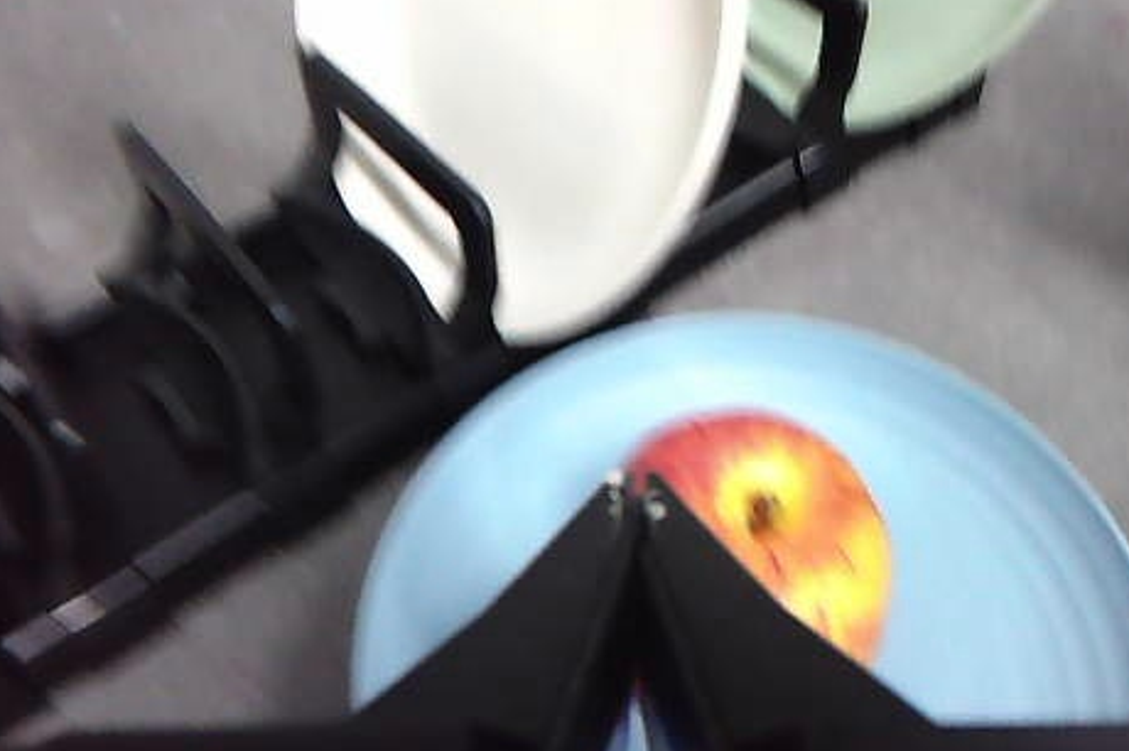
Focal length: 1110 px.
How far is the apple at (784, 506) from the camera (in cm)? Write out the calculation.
True size ~ 6.3 cm
Edge pixels: (679, 422), (890, 590)
Size in pixels = sqrt((890 - 679)**2 + (590 - 422)**2) = 270 px
Depth = focal length * true size / size in pixels = 1110 * 6.3 / 270 = 25.9 cm
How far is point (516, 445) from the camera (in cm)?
33.4
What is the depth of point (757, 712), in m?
0.080
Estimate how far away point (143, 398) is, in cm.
35.6
